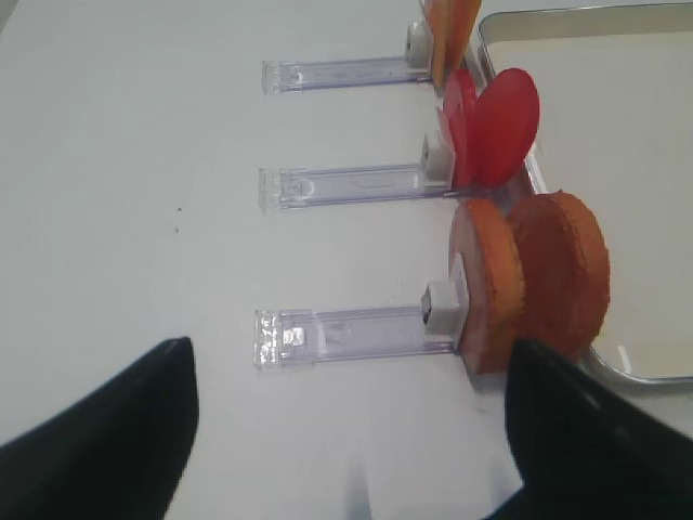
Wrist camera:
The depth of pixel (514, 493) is 11.4 inches.
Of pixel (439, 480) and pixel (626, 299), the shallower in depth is pixel (439, 480).
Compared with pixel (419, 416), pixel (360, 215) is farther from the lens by 3.5 inches.
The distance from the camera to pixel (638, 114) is 17.8 inches.
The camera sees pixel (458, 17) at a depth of 16.3 inches.
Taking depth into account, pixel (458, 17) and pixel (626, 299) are 9.5 inches apart.
